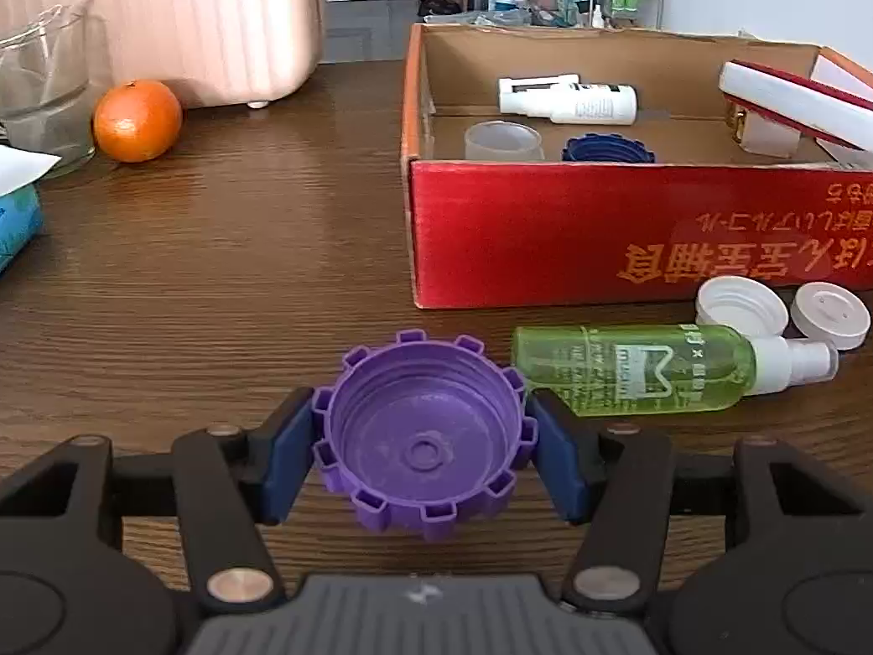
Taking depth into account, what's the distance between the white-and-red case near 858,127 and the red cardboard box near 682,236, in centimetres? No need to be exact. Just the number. 13
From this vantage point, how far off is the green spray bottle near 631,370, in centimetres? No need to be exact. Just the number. 20
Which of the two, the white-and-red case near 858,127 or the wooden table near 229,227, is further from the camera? wooden table
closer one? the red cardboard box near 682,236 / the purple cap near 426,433 purple cap
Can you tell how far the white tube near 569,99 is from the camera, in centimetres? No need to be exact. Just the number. 42
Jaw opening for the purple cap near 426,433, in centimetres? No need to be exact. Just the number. 5
